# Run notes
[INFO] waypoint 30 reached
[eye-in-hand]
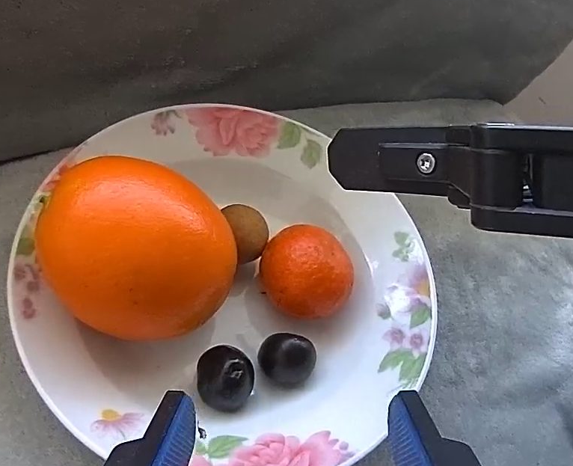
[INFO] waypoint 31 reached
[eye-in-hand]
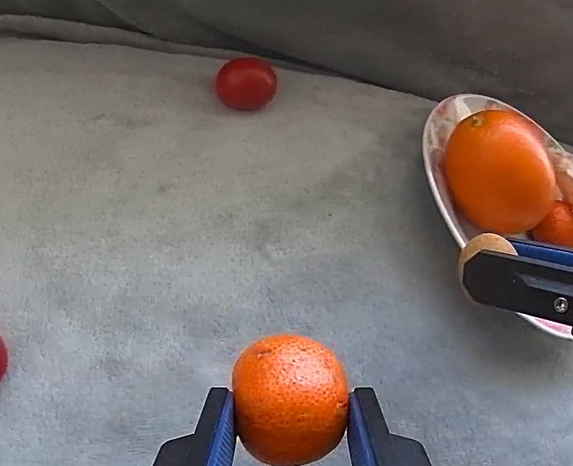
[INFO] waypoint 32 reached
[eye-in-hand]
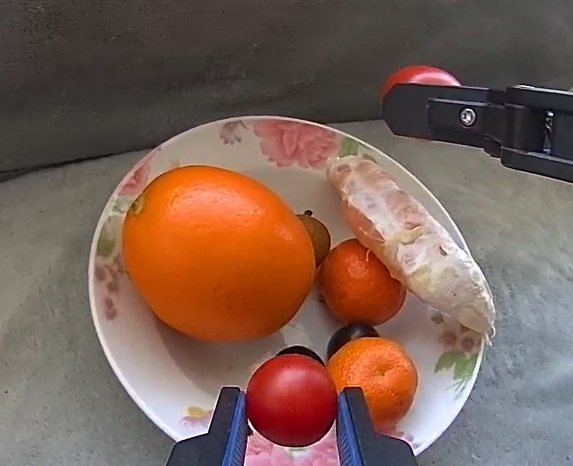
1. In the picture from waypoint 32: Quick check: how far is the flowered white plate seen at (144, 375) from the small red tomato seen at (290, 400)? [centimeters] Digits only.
7.0
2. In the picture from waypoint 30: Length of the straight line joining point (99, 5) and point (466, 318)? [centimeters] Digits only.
23.8
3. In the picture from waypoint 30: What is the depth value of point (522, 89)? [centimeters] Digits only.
39.4
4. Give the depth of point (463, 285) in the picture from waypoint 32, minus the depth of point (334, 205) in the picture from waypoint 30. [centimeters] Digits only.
-5.4
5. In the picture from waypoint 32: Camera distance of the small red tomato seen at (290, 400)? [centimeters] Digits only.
10.8
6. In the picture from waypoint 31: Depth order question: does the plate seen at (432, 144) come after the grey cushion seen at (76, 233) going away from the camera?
yes
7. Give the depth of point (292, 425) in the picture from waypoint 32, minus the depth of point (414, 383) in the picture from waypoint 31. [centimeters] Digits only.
-9.8
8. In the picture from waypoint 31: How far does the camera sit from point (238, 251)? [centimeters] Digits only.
21.0
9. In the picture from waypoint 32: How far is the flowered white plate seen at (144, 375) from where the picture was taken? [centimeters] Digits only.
15.4
